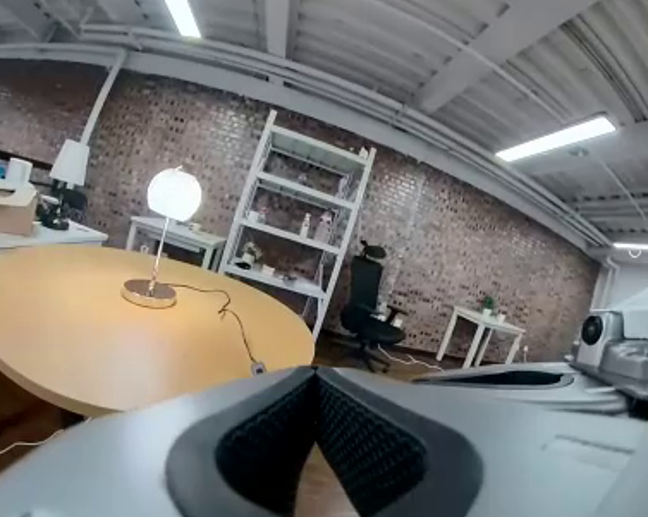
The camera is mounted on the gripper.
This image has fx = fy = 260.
- How far into the scene is the surface at (x=464, y=270), counting from the camera?
[A] 171 cm
[B] 323 cm
- [B]
- How much farther than the surface at (x=171, y=217) is the surface at (x=525, y=292) from the camera?
[A] 296 cm
[B] 478 cm
- [A]
- Can you tell me which is farther away, the lamp at (x=176, y=194) or the surface at (x=545, y=322)?
[A] the surface at (x=545, y=322)
[B] the lamp at (x=176, y=194)
- [A]
- Report the point-to-point distance between the surface at (x=315, y=31) and the surface at (x=361, y=224).
[A] 209 cm
[B] 444 cm
[C] 2002 cm
[D] 942 cm
- [A]
- How far are the surface at (x=545, y=322) and the surface at (x=171, y=217) from each other?
[A] 1117 cm
[B] 540 cm
- [B]
- In three-dimensional space, how far apart are the lamp at (x=176, y=194) and the surface at (x=464, y=270)?
[A] 350 cm
[B] 1647 cm
[C] 759 cm
- [A]
- Need depth of the surface at (x=315, y=31) from the camera.
[A] 347 cm
[B] 114 cm
[C] 199 cm
- [C]
